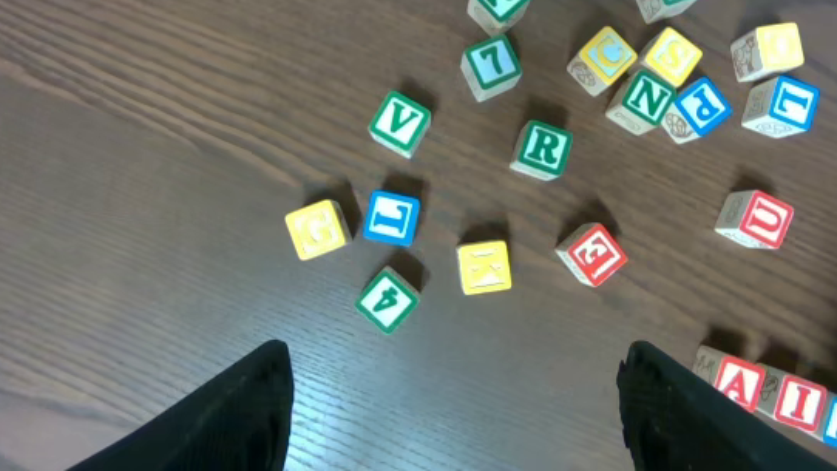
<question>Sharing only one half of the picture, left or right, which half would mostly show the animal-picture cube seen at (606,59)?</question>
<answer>Right.</answer>
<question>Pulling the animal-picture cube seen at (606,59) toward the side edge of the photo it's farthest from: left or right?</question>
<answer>Left.</answer>
